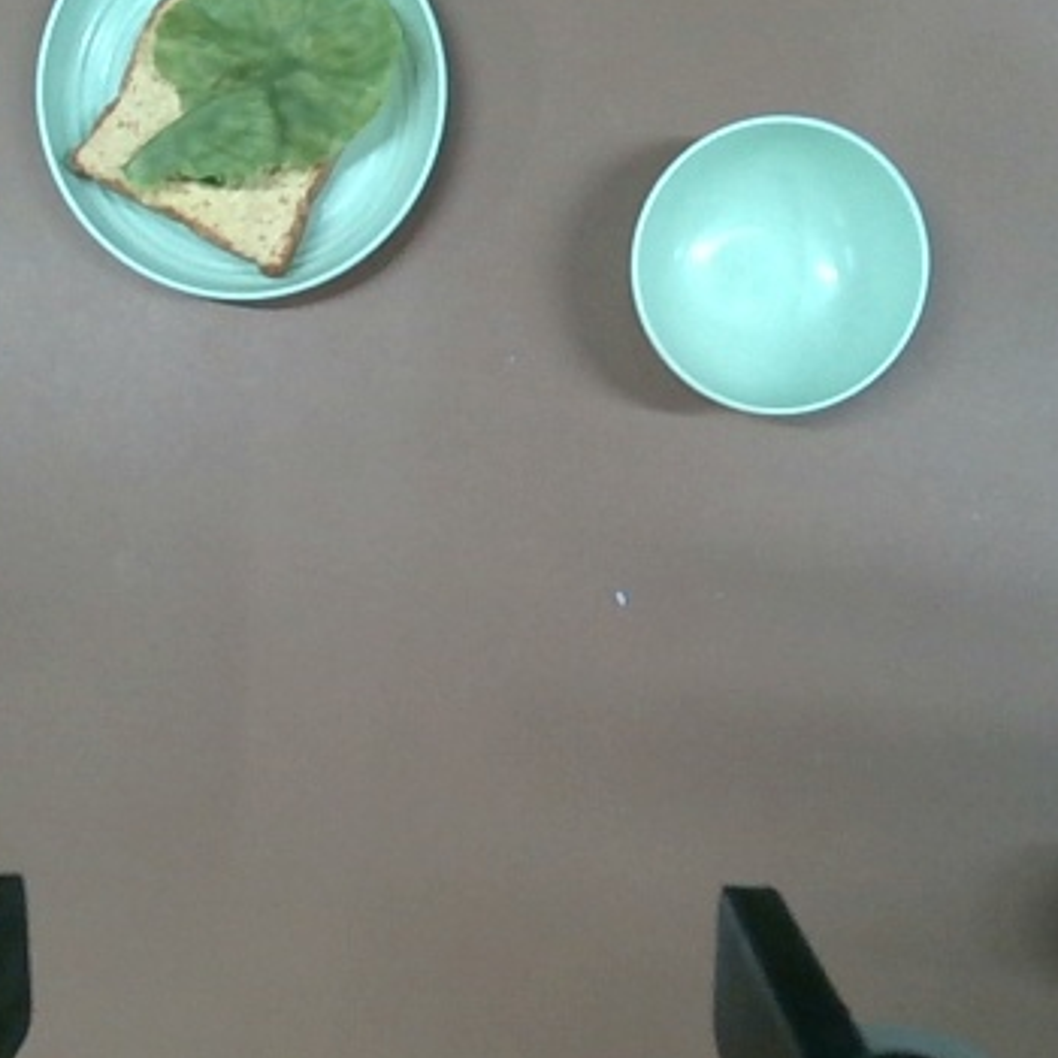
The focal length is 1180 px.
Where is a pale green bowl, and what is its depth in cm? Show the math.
Location: (778, 237)
Opposite edges: (675, 370), (885, 160)
Apparent size = sqrt((885 - 675)^2 + (370 - 160)^2) = 297 px
True size: about 13.3 cm
Depth = focal length * true size / apparent size = 1180 * 13.3 / 297 = 52.8 cm
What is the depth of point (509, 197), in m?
0.588
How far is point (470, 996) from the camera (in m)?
0.616
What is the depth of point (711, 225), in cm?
56.9
